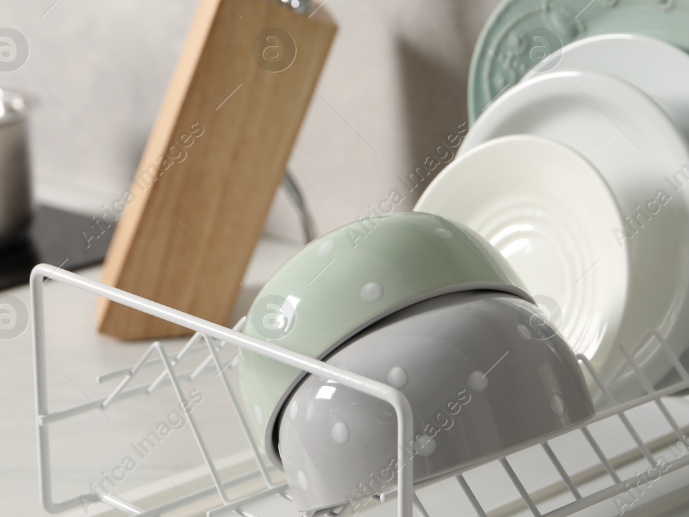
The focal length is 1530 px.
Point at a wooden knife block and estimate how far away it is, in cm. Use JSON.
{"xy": [213, 155], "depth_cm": 102.4}
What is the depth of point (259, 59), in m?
1.01
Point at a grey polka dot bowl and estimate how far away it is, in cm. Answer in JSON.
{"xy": [446, 394], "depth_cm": 61.5}
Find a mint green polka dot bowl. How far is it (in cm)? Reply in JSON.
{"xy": [357, 294], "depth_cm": 63.6}
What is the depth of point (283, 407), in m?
0.64
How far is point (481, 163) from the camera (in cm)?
78.5
